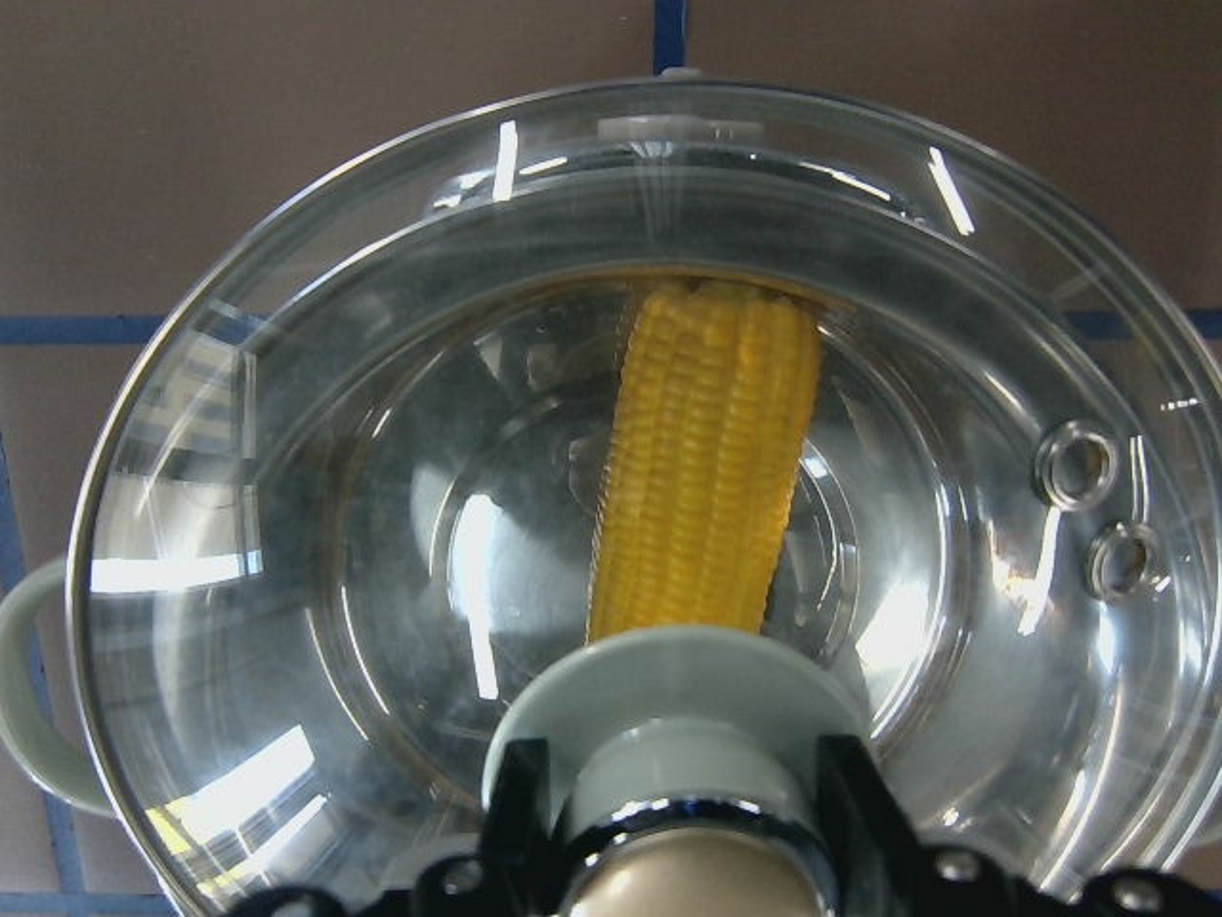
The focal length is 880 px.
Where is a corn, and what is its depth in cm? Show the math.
Position in the image: (718, 381)
Edges: (612, 452), (792, 483)
Size in pixels = sqrt((792 - 612)**2 + (483 - 452)**2) = 183 px
Actual size ~ 4.7 cm
Distance from the camera = focal length * actual size / size in pixels = 880 * 4.7 / 183 = 22.6 cm
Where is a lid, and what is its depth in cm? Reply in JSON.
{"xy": [340, 497], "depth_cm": 23.6}
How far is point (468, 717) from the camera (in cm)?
28.0
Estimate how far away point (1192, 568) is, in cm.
19.6
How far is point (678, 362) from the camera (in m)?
0.213
